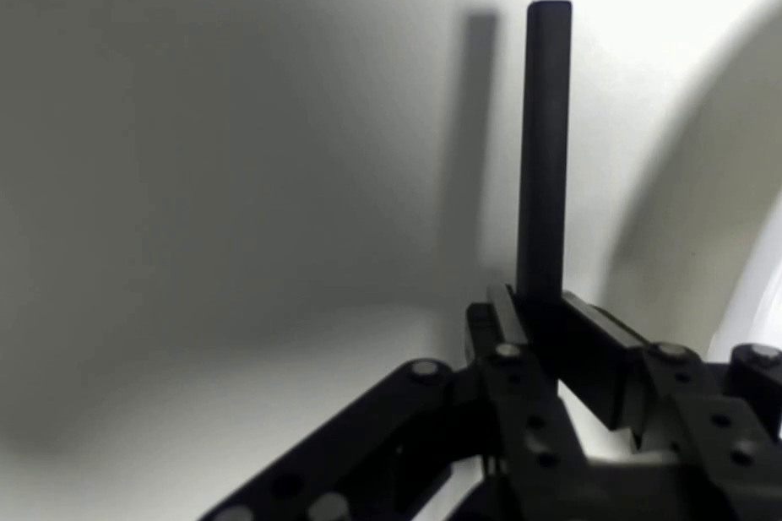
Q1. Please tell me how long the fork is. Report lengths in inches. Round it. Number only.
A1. 3

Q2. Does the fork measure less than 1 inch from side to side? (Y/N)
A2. Y

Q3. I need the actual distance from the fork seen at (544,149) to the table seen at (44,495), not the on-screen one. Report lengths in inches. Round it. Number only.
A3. 8

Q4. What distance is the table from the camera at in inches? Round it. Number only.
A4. 8

